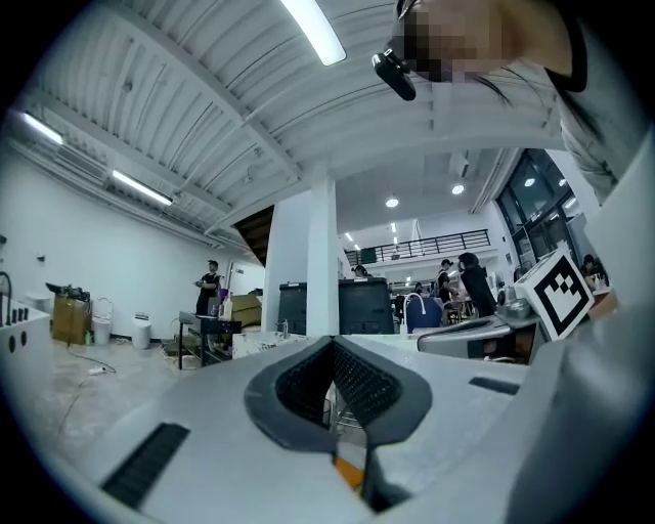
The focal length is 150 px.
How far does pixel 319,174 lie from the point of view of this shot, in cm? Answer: 176.5 centimeters
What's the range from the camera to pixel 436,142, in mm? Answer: 1276 millimeters
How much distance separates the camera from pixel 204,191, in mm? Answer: 2185 millimeters
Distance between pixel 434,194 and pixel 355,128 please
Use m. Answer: 6.085 meters
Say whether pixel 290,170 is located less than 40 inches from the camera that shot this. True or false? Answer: false
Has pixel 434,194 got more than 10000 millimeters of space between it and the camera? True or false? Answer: false
